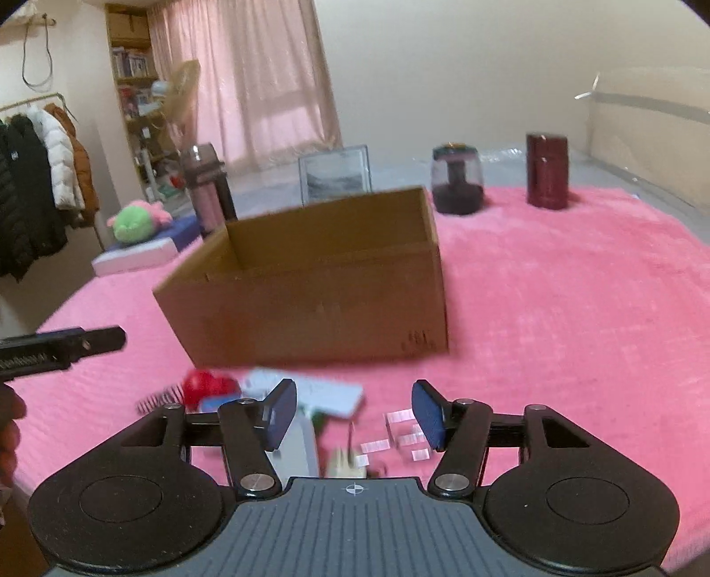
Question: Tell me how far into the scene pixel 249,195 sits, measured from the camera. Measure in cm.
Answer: Around 141.5cm

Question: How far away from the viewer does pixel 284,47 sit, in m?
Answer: Around 1.718m

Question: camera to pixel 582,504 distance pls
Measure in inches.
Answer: Around 1.7in

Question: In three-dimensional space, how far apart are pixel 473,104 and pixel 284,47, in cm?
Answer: Around 141.4cm

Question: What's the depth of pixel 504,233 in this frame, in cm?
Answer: Around 59.1cm

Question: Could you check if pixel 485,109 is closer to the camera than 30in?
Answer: No

